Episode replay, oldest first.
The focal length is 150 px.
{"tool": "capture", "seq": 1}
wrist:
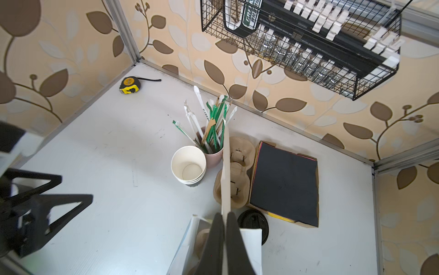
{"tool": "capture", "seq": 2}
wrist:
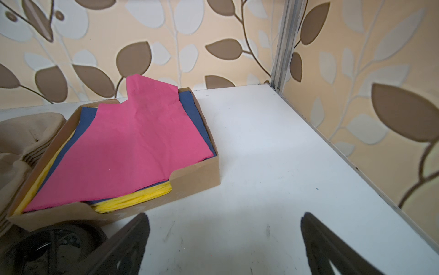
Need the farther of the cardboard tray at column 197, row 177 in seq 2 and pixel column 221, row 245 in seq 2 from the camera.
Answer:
The cardboard tray at column 197, row 177 in seq 2
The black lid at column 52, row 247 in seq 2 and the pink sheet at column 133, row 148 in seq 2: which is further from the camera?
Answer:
The pink sheet
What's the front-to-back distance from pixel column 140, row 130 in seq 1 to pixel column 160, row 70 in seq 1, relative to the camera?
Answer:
159 millimeters
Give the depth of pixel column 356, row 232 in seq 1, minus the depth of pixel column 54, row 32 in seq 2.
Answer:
134 millimeters
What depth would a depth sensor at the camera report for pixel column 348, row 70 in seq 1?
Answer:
288 millimeters
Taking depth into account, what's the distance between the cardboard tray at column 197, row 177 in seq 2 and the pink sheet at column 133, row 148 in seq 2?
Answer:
95 millimeters
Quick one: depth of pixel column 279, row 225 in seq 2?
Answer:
186 millimeters
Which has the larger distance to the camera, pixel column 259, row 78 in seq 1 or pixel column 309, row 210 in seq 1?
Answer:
Pixel column 259, row 78 in seq 1
